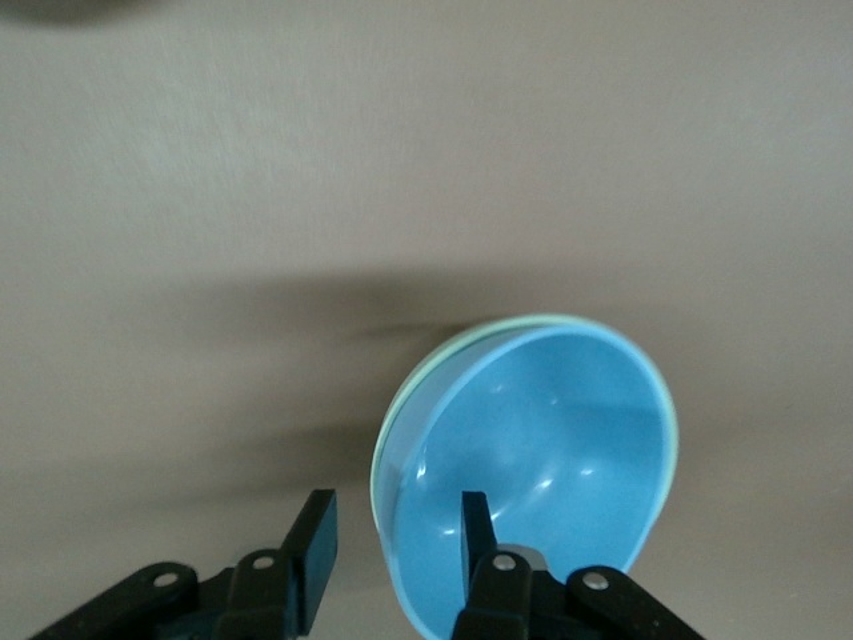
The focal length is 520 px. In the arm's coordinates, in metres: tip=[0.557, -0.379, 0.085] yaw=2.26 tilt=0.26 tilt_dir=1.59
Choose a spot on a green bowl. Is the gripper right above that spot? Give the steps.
Green bowl: pixel (391, 447)
Where the gripper would land: (392, 497)
Offset right in the image ~ 0.002 m
Offset up in the image ~ 0.009 m
Image right, in the arm's axes = (cos(yaw), sin(yaw)) = (cos(2.26), sin(2.26)) = (-0.636, 0.772)
Image up, in the arm's axes = (-sin(yaw), cos(yaw)) = (-0.772, -0.636)
Move = offset right * image right + offset up * image up = 0.002 * (-0.636, 0.772) + 0.009 * (-0.772, -0.636) = (-0.008, -0.004) m
Goal = tip + move = (0.557, -0.379) + (-0.008, -0.004) = (0.549, -0.383) m
Length of the move = sqrt((-0.008)**2 + (-0.004)**2) = 0.009 m
Lined up (within 0.02 m)? 0.009 < 0.02, so yes
